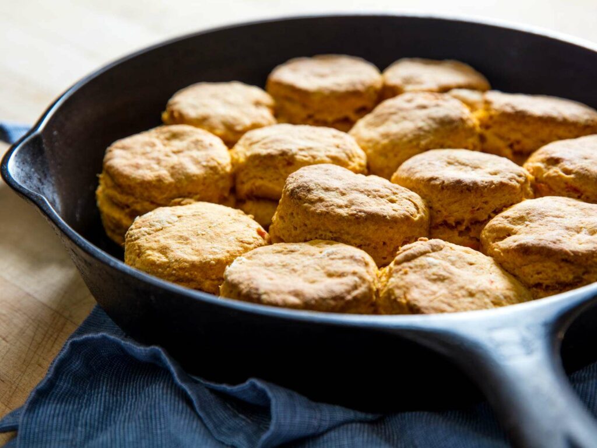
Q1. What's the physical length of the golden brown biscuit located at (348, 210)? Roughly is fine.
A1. 59 mm.

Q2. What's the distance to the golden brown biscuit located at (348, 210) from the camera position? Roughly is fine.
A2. 378 mm.

